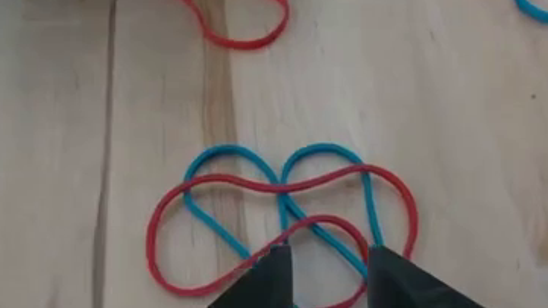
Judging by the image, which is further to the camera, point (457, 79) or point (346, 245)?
point (457, 79)

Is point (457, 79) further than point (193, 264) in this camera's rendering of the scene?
Yes

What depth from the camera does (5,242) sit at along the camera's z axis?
148 mm

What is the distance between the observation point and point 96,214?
153mm

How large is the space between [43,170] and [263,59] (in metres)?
0.086

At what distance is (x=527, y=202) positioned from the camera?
15.6 cm

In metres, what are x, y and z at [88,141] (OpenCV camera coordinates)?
(-0.062, -0.004, 0.167)

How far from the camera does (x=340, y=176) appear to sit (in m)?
0.158

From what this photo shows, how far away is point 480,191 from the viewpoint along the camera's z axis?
0.519ft

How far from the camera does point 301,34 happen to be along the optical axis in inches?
7.62

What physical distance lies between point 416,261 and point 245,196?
0.186 ft

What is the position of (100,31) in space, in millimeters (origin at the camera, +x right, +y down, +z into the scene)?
(-67, -47, 194)

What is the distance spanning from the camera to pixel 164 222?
152 millimetres

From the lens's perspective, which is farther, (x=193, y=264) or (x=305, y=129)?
(x=305, y=129)

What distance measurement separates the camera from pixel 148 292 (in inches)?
5.53

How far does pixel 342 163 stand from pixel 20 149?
0.107 m

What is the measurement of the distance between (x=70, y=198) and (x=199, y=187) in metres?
0.041
